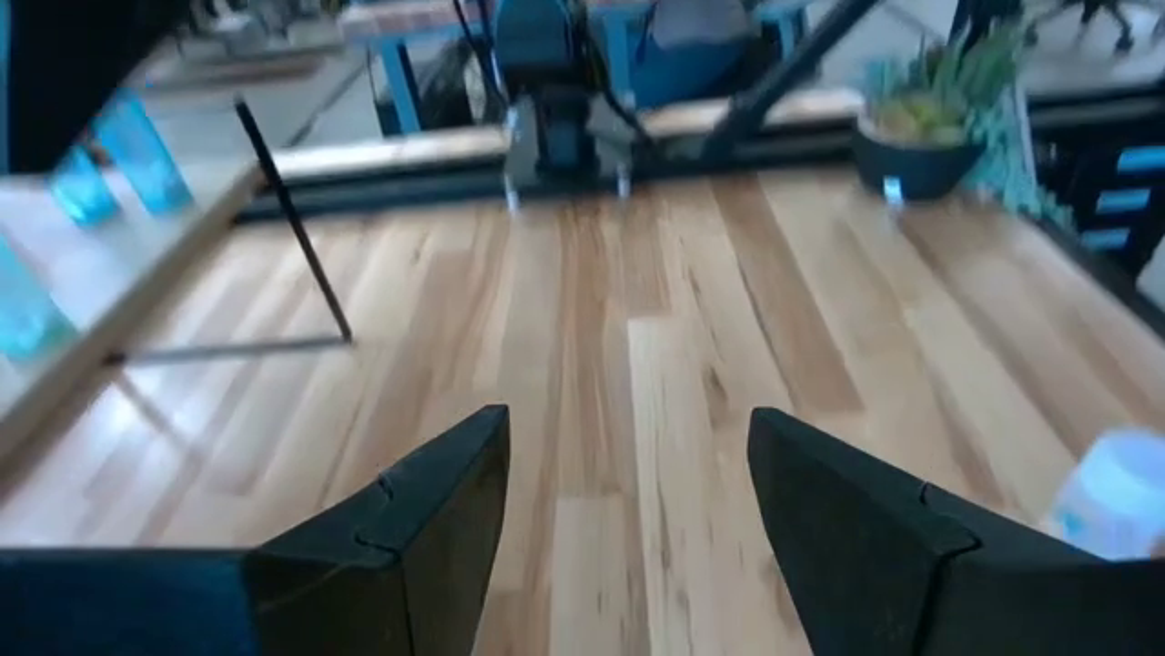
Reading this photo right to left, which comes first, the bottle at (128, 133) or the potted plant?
The potted plant
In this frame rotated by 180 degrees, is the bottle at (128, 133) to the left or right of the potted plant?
Right
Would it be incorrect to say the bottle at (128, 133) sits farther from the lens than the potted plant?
Yes
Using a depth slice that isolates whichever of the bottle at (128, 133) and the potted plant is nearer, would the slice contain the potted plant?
No
